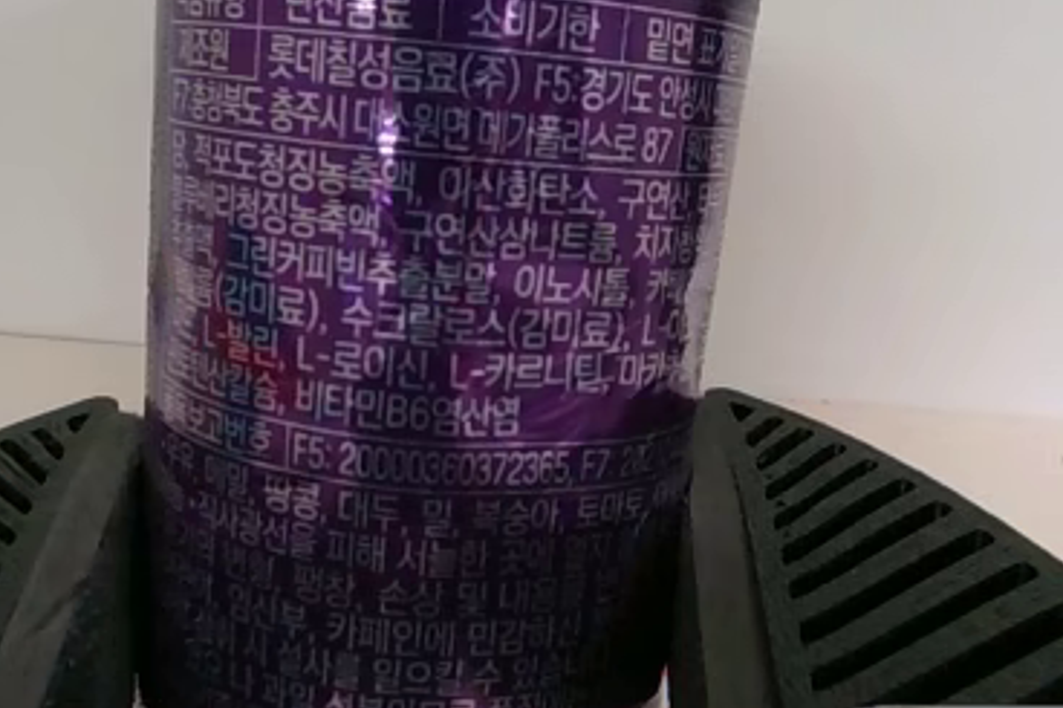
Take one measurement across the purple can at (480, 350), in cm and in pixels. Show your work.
Actual span ≈ 5.0 cm
Endpoints: (148, 342), (700, 356)
Span in pixels = √((700 - 148)² + (356 - 342)²) = 552 px
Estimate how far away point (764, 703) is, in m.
0.080
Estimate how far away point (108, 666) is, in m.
0.100
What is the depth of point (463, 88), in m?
0.086
